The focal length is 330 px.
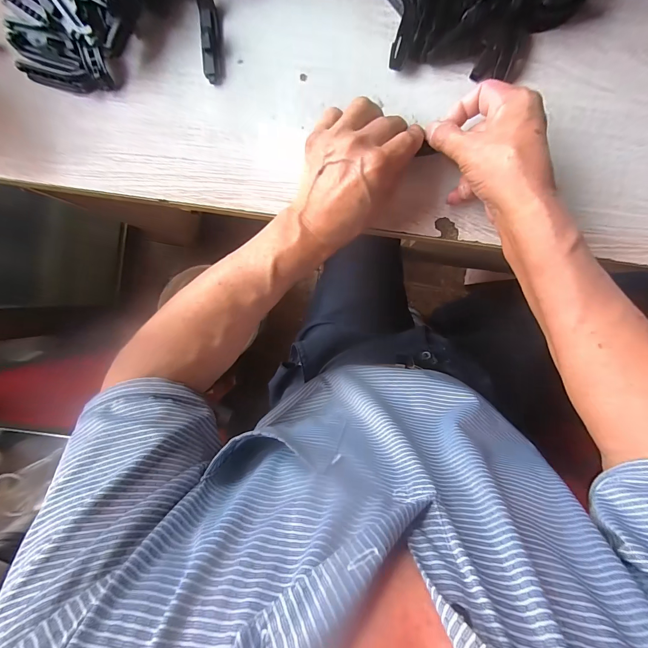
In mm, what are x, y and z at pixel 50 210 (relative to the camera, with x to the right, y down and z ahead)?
(-885, -366, 1089)

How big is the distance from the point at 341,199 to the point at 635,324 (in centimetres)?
24.2

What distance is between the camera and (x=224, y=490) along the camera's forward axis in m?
0.254

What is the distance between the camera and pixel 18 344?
3.326 ft

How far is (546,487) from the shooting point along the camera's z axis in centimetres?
24.1

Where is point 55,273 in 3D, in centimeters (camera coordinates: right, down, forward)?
(-91.3, -17.1, 114.1)

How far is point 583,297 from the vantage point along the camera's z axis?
0.238m

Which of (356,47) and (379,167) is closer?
(379,167)

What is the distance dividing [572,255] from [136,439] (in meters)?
0.351

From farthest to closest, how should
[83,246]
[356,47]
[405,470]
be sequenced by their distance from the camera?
[83,246] > [356,47] > [405,470]

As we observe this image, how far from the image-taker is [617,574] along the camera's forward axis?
17.6 centimetres

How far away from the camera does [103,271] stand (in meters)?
1.266

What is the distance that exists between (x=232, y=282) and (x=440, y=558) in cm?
25.4

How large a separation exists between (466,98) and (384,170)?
110 millimetres

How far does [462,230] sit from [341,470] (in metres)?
0.259

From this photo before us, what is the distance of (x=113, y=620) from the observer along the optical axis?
161mm

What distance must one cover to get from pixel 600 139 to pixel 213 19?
1.305ft

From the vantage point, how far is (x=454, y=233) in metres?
0.333

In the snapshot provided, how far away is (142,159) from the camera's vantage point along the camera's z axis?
0.339 m

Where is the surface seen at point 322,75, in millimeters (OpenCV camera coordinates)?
(-1, -249, 329)

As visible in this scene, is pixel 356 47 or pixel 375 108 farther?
pixel 356 47

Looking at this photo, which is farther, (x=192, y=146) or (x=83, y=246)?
(x=83, y=246)

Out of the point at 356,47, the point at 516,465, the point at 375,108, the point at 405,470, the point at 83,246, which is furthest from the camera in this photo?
the point at 83,246
